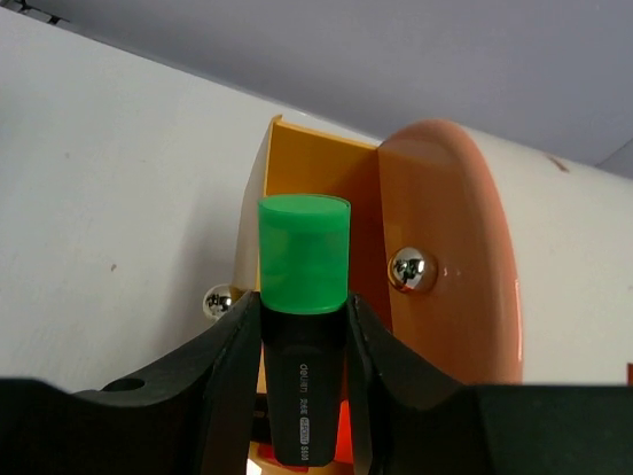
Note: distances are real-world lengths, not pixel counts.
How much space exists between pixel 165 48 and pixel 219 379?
0.555 meters

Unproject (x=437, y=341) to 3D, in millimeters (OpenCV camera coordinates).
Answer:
(51, 44, 187)

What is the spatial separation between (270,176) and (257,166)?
0.037m

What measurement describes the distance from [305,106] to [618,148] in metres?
0.412

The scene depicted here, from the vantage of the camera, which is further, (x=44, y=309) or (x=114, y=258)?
(x=114, y=258)

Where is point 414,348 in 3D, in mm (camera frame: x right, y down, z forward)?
(44, 50, 201)

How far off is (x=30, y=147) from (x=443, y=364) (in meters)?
0.402

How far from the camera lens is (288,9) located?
0.490m

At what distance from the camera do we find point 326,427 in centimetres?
14.1

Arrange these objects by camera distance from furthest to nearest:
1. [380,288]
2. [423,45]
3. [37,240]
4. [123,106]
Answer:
[423,45] → [123,106] → [37,240] → [380,288]

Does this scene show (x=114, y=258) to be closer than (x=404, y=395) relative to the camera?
No

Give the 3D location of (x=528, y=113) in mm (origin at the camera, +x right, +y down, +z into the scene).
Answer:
(262, -154, 555)

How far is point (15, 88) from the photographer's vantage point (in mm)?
430

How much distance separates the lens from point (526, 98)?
0.539m

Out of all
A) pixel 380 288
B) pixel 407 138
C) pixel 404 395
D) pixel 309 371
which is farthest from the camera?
pixel 380 288

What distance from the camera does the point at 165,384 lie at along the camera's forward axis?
7.5 cm

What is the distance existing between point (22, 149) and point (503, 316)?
42.2 centimetres

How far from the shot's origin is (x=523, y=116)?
1.840ft

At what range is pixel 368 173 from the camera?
12.20 inches

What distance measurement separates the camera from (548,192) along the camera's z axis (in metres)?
0.195

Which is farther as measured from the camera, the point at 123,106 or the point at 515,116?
the point at 515,116

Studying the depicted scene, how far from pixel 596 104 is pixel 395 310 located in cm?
47.0

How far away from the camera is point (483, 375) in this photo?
6.24 inches
